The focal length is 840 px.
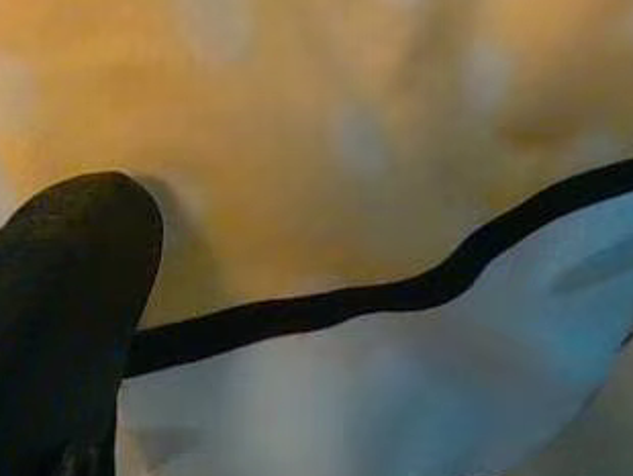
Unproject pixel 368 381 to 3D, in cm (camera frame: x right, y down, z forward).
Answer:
(0.8, 2.3, 13.8)

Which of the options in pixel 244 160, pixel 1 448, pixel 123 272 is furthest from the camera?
pixel 244 160

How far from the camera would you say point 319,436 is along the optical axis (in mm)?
138

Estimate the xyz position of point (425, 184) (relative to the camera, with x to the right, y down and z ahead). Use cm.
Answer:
(1.7, -0.8, 12.7)

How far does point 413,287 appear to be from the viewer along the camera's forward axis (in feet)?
0.445

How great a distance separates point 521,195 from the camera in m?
0.138

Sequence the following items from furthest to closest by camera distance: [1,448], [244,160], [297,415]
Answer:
1. [297,415]
2. [244,160]
3. [1,448]

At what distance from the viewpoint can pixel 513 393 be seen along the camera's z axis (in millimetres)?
162

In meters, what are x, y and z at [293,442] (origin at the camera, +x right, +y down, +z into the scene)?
(-0.004, 0.032, 0.137)

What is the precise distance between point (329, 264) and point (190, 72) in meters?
0.037

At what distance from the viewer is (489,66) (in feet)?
0.385

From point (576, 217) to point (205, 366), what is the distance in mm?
68

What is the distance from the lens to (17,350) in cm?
6.8

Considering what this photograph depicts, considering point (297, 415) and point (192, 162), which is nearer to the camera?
point (192, 162)

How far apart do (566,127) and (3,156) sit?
3.31 inches

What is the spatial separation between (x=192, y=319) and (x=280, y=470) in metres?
0.033

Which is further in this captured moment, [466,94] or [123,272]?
[466,94]

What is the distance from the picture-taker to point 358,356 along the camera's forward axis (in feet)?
0.443

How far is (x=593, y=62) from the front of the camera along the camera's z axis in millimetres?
122

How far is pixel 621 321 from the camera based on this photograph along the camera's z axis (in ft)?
0.542

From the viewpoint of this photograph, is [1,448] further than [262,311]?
No

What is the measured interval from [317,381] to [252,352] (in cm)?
1.3
